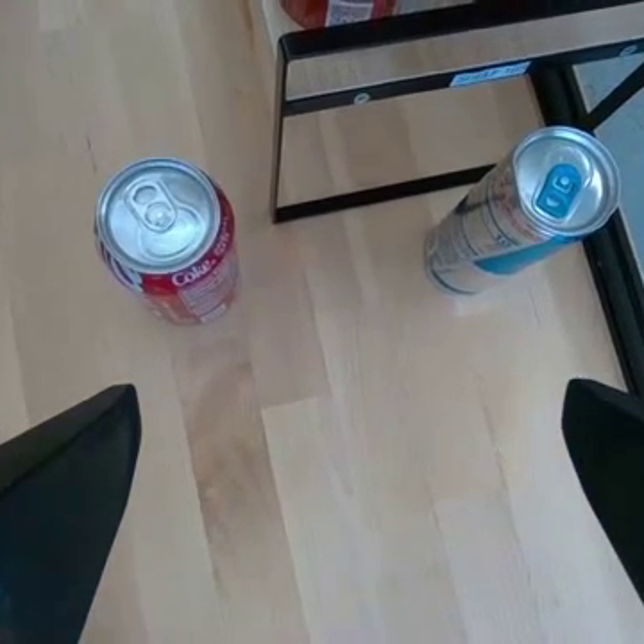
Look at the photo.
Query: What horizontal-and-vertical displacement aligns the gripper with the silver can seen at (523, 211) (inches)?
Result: 3.5 in to the right / 0.4 in up
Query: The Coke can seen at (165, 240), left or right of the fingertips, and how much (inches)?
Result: 2.7 in to the left
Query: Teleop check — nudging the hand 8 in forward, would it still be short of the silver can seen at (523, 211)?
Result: No
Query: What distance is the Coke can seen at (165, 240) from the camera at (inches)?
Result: 10.1 in
